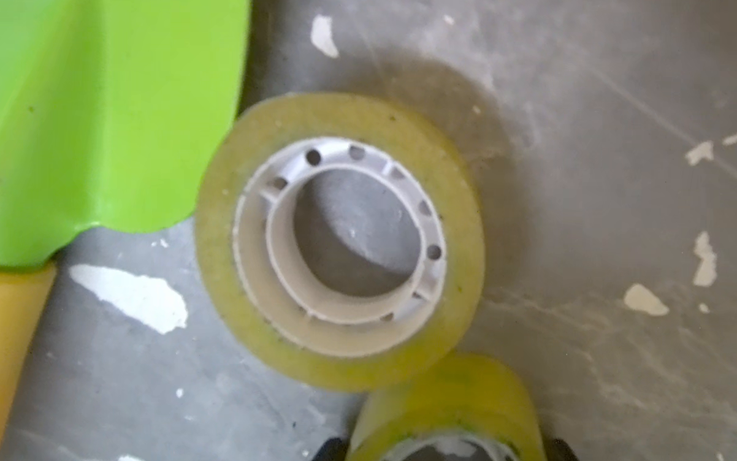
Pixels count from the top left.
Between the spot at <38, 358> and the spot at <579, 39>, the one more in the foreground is the spot at <579, 39>.
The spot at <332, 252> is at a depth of 88 millimetres.
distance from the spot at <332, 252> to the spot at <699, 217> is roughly 74 millimetres
